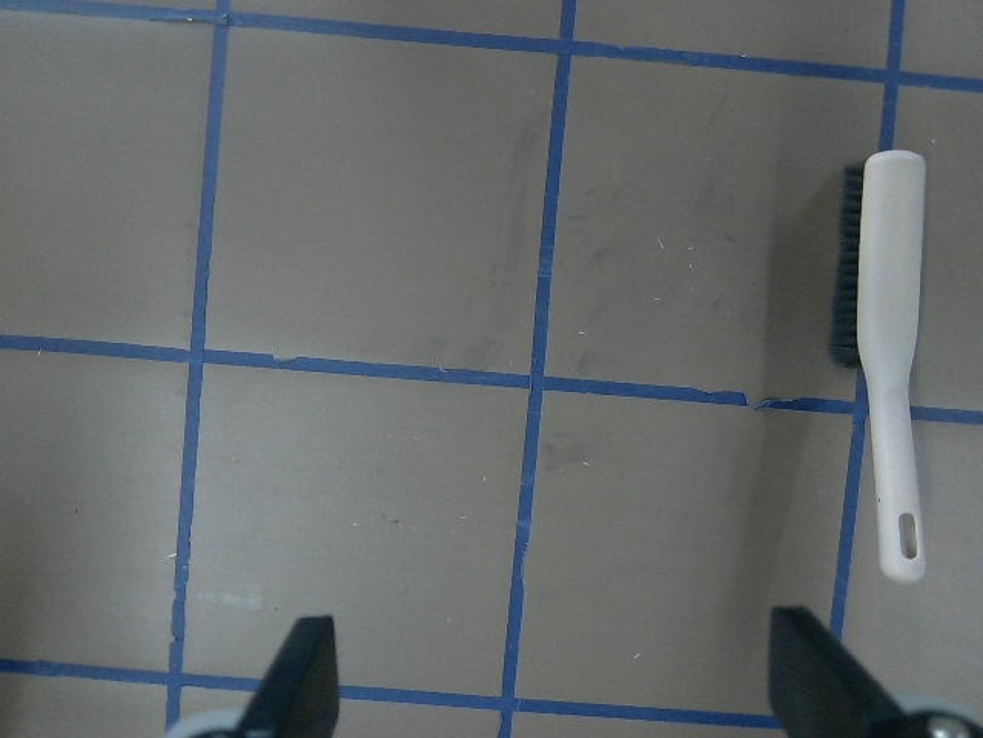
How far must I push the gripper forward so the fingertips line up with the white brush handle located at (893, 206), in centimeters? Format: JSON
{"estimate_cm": 31.4}
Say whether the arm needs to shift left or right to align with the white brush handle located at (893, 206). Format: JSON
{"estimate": "right"}
